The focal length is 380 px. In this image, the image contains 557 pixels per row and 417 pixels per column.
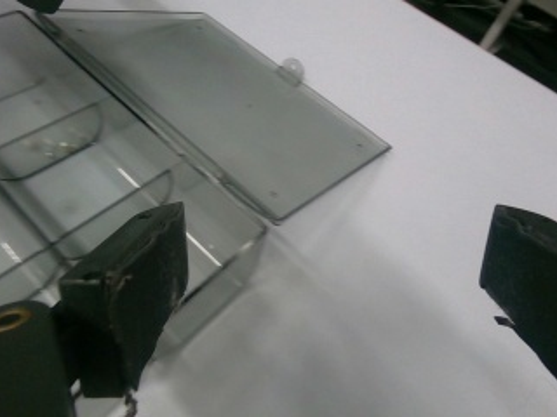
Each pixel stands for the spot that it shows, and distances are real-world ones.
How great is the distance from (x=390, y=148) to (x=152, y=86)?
0.534 feet

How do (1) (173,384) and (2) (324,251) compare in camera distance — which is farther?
(2) (324,251)

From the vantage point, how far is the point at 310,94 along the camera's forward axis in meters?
0.269

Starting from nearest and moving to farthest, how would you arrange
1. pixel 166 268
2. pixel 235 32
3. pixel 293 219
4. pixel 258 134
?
pixel 166 268
pixel 293 219
pixel 258 134
pixel 235 32

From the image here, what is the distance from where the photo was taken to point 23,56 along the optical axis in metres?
0.222

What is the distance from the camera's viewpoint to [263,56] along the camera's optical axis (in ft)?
0.935

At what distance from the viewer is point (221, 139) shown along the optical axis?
0.767ft

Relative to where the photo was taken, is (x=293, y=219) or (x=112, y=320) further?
(x=293, y=219)

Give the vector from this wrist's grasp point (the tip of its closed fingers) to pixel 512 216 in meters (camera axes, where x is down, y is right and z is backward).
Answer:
(-0.005, 0.037, 0.031)

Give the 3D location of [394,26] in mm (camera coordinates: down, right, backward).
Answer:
(-166, 106, -338)

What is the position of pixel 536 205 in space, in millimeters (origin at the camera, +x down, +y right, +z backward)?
(-2, 172, -242)

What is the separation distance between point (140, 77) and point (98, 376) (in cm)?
22.7

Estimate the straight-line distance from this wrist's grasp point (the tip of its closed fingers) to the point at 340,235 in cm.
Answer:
9.9

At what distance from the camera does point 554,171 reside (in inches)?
10.40

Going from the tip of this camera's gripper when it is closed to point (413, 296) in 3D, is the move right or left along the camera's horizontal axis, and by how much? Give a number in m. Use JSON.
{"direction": "right", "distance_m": 0.056}

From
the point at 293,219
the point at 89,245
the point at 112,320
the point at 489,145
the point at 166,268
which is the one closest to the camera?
the point at 112,320

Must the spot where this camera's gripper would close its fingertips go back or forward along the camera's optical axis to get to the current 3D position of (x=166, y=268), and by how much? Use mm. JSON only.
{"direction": "back", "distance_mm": 27}

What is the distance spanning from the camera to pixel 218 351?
167mm

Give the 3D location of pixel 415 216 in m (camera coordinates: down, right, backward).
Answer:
(0.005, 0.082, -0.223)

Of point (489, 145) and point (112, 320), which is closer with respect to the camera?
point (112, 320)

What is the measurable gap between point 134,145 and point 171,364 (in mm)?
121

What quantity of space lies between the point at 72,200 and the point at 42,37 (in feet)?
0.279

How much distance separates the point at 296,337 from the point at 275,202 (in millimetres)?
75

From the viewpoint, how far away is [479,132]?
275 mm

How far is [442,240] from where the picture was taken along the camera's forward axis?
0.217 m

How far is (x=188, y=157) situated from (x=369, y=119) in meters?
0.150

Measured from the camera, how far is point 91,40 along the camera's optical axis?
0.266m
